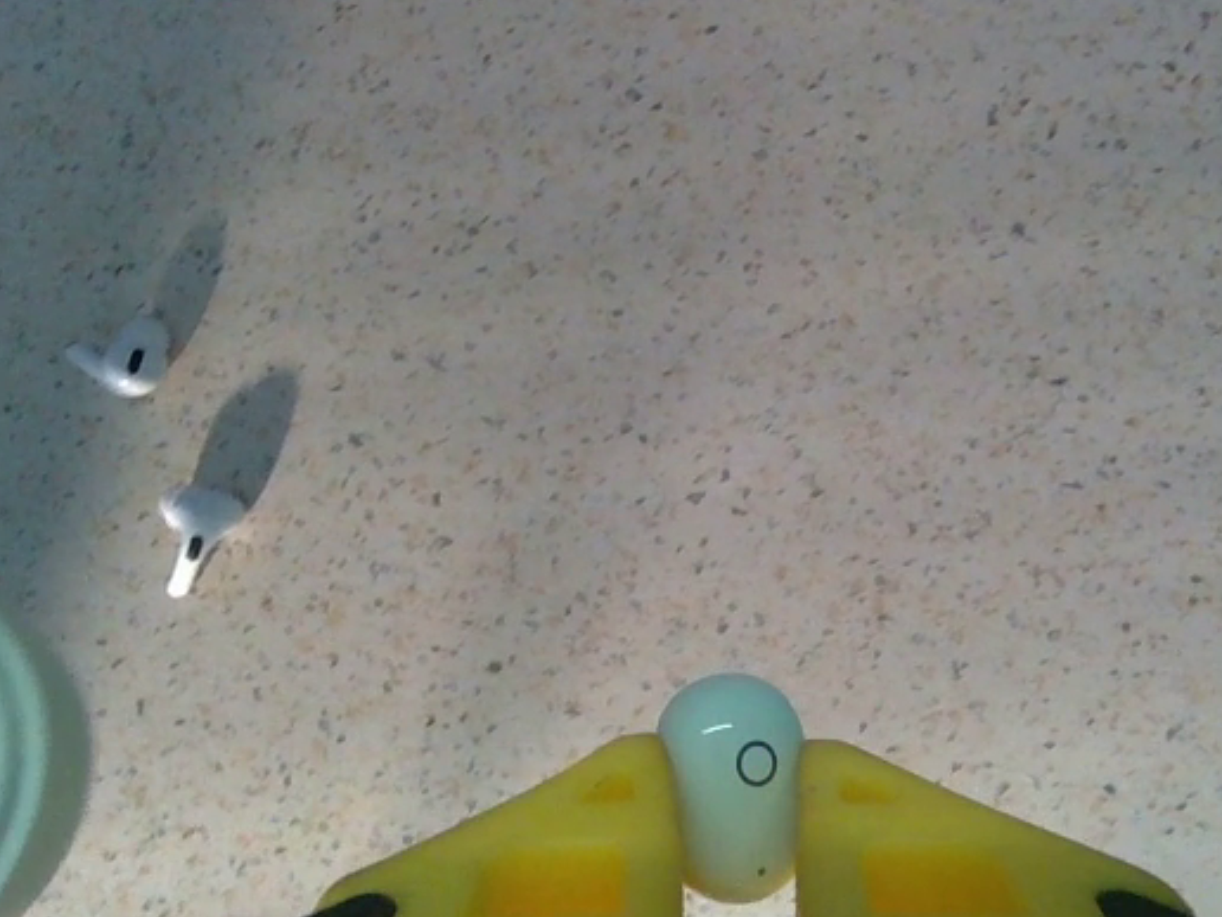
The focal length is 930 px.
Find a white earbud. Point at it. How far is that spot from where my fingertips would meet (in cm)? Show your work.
Where the fingertips would meet: at (741, 797), depth ≈ 9.3 cm
White earbud: at (133, 366), depth ≈ 25.3 cm
Ahead = object depth - fingertip depth = 25.3 - 9.3 = 16.0 cm
Right of the fingertips ≈ -16.5 cm
Down from the fingertips ≈ -5.8 cm
Straight-line distance = √(ahead² + right² + down²) = √(16.0² + (-16.5)² + (-5.8)²) = 23.7 cm
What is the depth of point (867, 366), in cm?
24.5
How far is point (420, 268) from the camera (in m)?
0.261
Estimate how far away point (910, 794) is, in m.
0.078
